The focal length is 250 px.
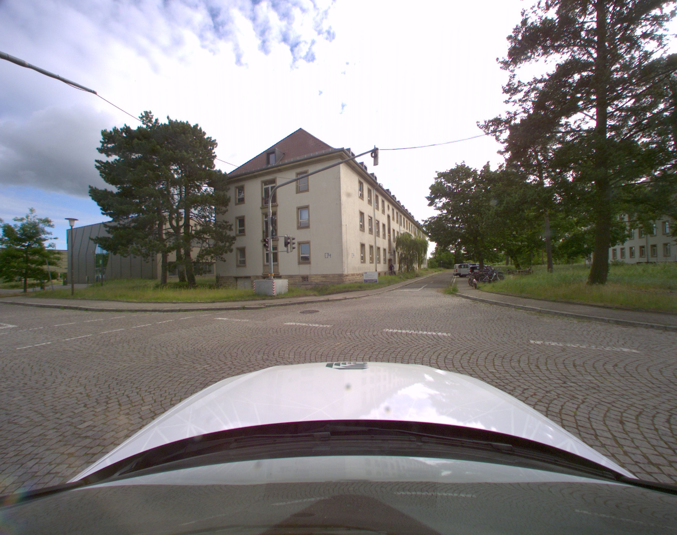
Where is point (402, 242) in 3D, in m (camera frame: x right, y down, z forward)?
(9.13, -3.58, 38.96)

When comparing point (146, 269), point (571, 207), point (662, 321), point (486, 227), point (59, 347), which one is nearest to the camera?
point (59, 347)

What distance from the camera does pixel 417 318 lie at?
7644 mm

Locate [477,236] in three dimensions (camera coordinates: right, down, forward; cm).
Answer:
(1434, -313, 2712)

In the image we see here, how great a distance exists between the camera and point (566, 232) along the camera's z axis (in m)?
41.2

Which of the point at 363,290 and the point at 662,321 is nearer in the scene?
the point at 662,321

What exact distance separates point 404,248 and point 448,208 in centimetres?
1418

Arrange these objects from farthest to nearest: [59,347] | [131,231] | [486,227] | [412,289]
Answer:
[131,231] → [412,289] → [486,227] → [59,347]

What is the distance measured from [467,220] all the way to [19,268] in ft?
131

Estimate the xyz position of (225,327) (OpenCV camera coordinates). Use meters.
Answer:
(-3.37, 1.75, 7.26)

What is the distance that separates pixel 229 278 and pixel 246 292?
16.6 m

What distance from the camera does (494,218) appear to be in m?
11.6

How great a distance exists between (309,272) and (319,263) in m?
1.41

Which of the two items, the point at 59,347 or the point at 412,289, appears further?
the point at 412,289

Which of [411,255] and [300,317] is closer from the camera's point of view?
[300,317]

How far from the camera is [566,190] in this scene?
36.9ft

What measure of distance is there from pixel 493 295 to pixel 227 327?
462 inches

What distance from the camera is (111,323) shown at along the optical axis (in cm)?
853

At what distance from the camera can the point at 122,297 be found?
50.1ft

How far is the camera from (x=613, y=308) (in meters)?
8.00

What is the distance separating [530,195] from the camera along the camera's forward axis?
11.3 metres

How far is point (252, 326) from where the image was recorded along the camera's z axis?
23.6 feet

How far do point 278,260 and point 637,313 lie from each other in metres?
24.3
